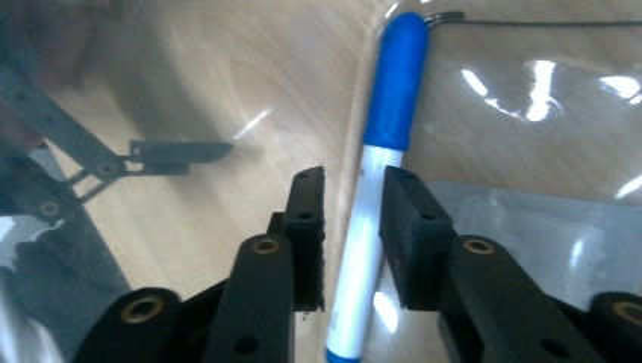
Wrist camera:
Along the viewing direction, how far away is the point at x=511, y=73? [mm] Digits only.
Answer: 120
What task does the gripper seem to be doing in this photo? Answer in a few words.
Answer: Picking up a marker pen
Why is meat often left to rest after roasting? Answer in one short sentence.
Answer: Resting helps the meat keep its juices when it is cut.
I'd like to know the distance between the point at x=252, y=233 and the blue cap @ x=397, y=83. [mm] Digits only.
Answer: 100
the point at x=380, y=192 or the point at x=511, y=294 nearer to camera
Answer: point at x=511, y=294
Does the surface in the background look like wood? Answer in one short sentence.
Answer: Yes, the surface has a light wood-grain look.
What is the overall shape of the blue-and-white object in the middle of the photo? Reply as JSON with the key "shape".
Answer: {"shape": "long, thin cylinder"}
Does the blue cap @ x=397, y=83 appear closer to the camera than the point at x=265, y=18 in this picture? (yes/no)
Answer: Yes
